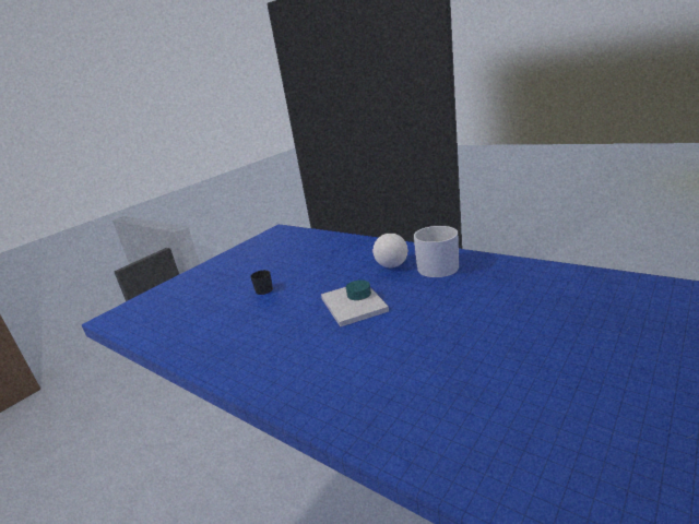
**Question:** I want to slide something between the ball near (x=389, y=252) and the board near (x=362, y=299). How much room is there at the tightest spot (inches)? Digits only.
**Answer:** 2

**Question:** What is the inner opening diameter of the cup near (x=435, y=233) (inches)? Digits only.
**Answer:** 3

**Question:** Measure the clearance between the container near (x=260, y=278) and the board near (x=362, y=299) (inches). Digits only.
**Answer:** 5

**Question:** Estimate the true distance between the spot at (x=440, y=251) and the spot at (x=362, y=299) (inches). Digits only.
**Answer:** 6

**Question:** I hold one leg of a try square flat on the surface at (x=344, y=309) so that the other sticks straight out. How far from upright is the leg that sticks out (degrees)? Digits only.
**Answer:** 0

